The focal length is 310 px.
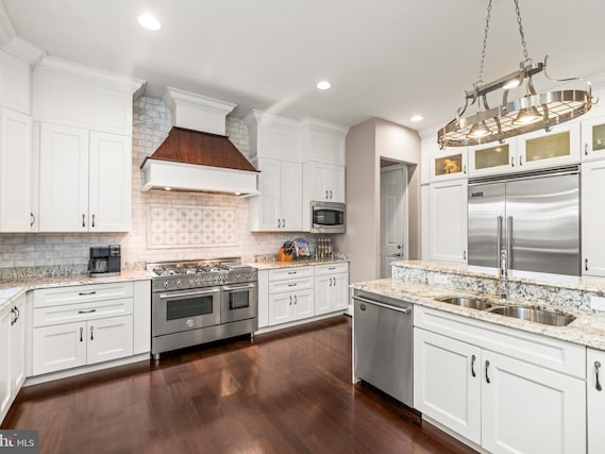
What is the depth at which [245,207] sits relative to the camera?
4.56 meters

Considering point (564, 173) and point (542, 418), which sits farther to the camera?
point (564, 173)

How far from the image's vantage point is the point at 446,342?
2.03 m

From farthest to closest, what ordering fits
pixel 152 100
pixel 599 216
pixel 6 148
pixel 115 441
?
pixel 152 100 > pixel 599 216 > pixel 6 148 > pixel 115 441

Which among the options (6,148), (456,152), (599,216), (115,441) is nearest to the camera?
(115,441)

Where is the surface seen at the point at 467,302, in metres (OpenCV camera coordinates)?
(1.24, 0.57, 2.31)

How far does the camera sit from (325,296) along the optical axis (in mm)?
4630

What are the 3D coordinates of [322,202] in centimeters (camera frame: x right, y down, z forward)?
(32, -38, 483)

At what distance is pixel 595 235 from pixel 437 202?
194cm

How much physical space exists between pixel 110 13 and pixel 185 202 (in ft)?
7.06

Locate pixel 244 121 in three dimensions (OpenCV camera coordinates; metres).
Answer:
(-0.87, -1.56, 4.59)

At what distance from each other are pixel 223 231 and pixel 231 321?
4.21ft

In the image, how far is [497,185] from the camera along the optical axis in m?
4.07

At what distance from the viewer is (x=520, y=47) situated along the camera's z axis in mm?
2730

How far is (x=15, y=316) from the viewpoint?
240 centimetres

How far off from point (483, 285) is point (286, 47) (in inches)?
104

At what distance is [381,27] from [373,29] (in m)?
0.06

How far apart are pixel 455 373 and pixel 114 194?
11.5ft

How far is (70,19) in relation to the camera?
2434 mm

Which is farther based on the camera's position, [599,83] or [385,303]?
[599,83]

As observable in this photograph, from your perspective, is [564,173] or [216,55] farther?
[564,173]

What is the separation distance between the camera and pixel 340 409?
7.78 ft

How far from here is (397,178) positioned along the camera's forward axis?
17.8 ft
